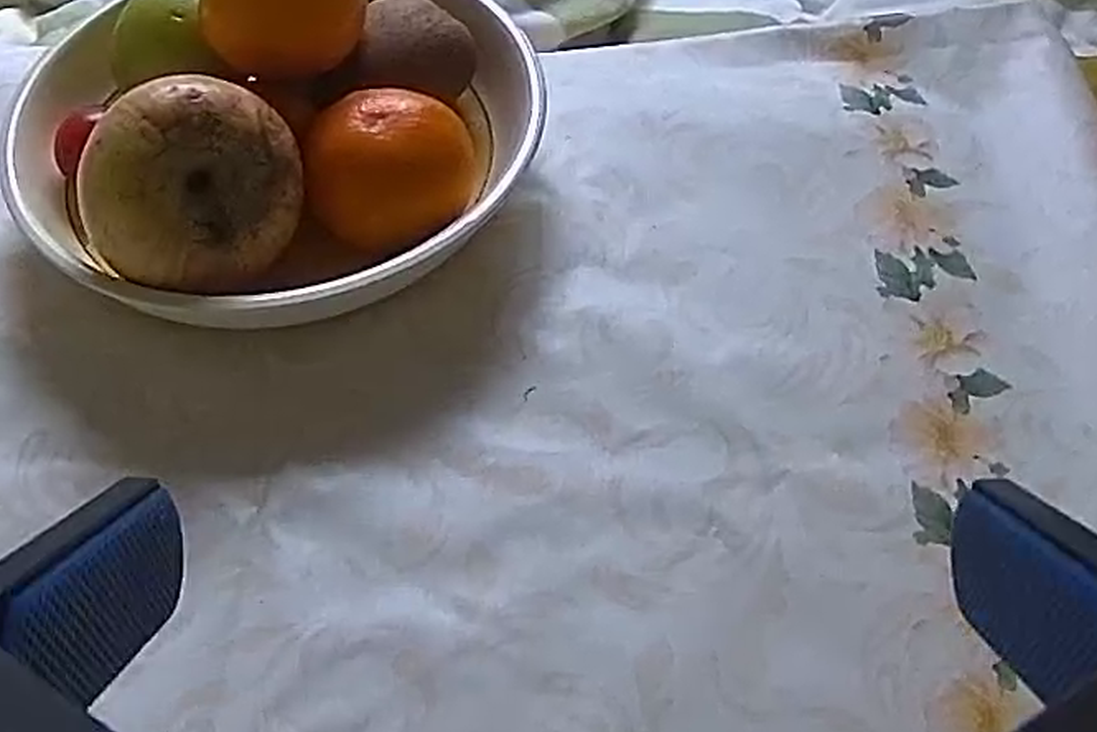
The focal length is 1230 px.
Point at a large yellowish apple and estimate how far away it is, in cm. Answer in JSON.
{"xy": [191, 182], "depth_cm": 35.3}
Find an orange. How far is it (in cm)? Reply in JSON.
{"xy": [282, 0], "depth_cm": 39.5}
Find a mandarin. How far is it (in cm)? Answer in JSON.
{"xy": [389, 165], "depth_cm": 38.1}
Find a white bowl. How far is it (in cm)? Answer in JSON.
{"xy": [509, 162], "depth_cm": 40.0}
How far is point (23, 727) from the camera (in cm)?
6.7
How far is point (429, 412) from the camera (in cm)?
36.7
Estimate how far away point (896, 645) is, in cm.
31.1
